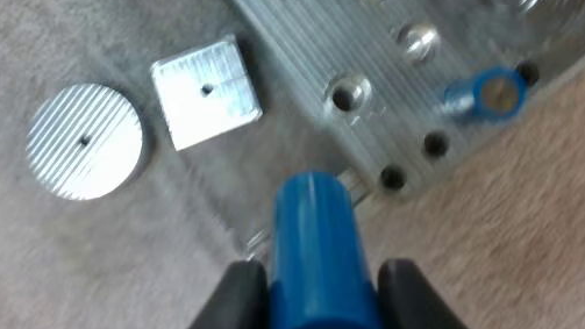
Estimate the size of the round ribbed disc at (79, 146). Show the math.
True size ≈ 5.2 cm
Edges: (37, 178), (132, 107)
Size in pixels = √((132 − 37)² + (178 − 107)²) = 119 px
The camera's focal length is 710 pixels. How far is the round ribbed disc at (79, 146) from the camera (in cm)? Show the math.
Distance = focal length × true size / size in pixels = 710 × 5.2 / 119 = 31.0 cm
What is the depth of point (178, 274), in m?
0.341
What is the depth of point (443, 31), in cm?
29.0
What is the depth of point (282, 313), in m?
0.092
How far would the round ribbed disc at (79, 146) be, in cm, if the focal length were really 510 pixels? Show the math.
Distance = focal length × true size / size in pixels = 510 × 5.2 / 119 = 22.3 cm
